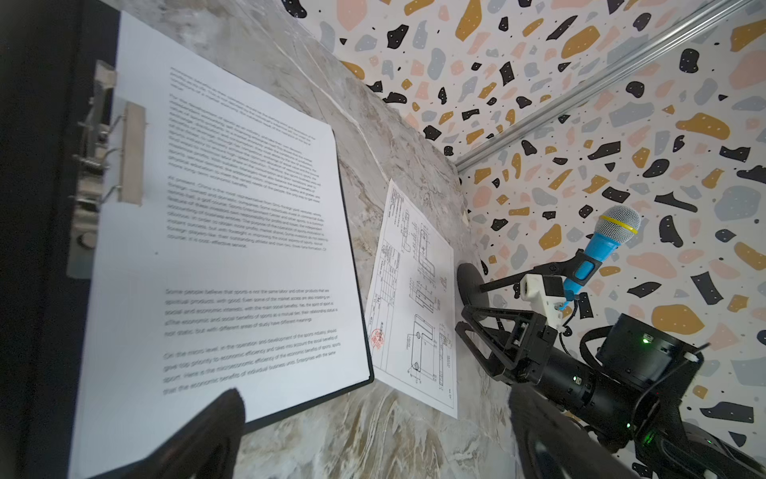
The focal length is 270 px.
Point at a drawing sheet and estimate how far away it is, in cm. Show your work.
Pixel: (414, 290)
Opposite edges: (407, 196), (413, 397)
Size in pixels = sqrt((413 - 407)**2 + (397 - 196)**2) = 201 px
True size ~ 29.8 cm
Distance from the camera = focal length * true size / size in pixels = 270 * 29.8 / 201 = 40.0 cm
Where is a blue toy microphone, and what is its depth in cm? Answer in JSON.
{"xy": [601, 248], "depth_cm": 42.3}
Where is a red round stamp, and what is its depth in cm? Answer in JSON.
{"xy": [377, 337], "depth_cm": 31.4}
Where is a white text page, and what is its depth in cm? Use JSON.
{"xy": [231, 198], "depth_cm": 23.0}
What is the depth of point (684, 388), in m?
0.262
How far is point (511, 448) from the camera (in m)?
0.488
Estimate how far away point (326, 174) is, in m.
0.332
